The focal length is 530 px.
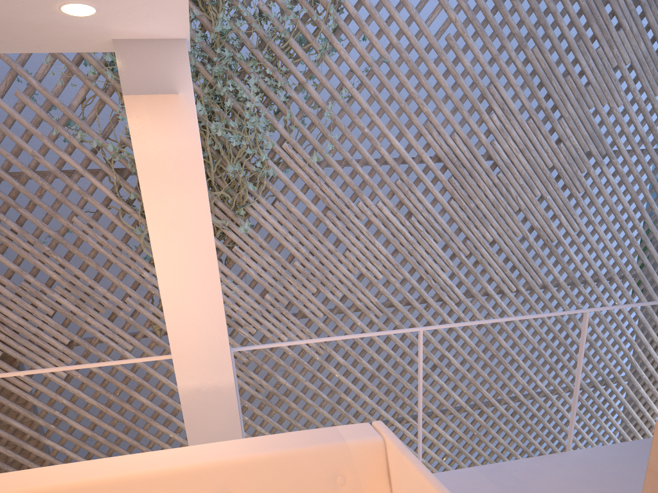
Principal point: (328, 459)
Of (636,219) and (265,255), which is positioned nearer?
(265,255)

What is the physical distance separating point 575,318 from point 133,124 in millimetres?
3292

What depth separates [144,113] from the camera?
45.2 inches

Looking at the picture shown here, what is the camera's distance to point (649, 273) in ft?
12.3

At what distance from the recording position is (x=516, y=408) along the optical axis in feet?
12.4

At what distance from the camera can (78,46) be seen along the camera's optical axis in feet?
3.66

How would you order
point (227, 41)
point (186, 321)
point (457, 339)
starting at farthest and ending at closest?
point (457, 339)
point (227, 41)
point (186, 321)

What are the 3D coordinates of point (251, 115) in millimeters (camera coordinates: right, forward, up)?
(-388, 2647, 1719)

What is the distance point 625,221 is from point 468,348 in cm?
155

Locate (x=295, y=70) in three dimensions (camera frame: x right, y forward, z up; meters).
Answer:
(-0.16, 2.56, 1.88)

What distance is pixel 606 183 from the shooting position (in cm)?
342

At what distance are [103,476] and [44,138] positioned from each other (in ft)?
6.86

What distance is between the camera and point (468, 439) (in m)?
3.74

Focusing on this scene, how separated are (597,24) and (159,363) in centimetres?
310

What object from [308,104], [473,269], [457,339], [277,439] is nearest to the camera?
[277,439]

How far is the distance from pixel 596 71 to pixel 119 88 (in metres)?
2.64

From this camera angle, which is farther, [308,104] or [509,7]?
[509,7]

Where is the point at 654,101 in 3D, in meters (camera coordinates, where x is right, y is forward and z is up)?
(2.00, 3.25, 2.20)

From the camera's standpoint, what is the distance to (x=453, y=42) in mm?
2750

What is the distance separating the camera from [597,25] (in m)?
2.97

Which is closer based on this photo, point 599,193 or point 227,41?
point 227,41

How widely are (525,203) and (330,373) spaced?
1573 millimetres

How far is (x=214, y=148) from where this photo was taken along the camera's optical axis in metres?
2.58
